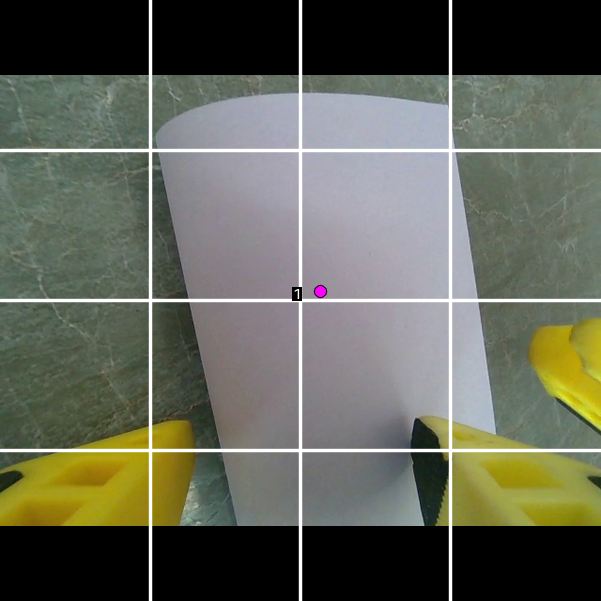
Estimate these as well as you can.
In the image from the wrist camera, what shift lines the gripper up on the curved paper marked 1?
0.004 meters right, 0.038 meters up

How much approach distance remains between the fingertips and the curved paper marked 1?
around 0.006 meters

